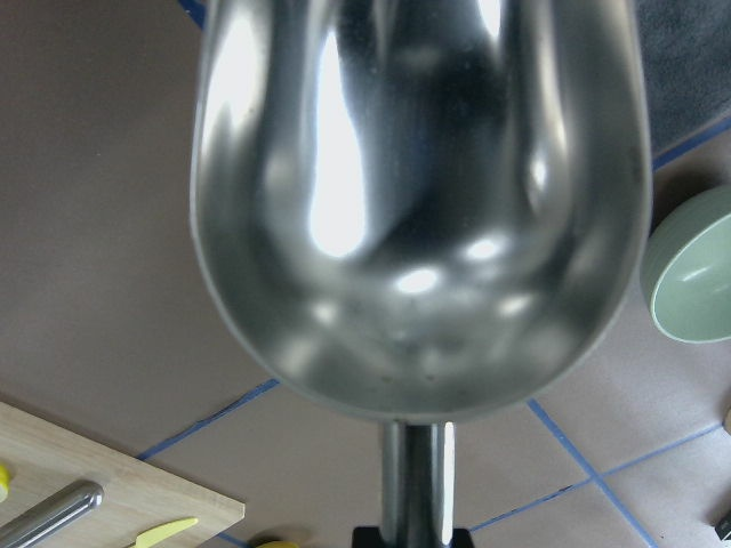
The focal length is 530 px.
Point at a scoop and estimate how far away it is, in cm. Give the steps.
Position in the image: (418, 204)
Endpoints: (203, 273), (632, 273)
Size in the image = 632 - 203 = 429 px
True size ~ 9.9 cm
Depth = focal length * true size / size in the image = 530 * 9.9 / 429 = 12.2 cm
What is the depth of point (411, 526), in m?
0.106
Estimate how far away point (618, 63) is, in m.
0.143
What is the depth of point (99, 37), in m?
0.279
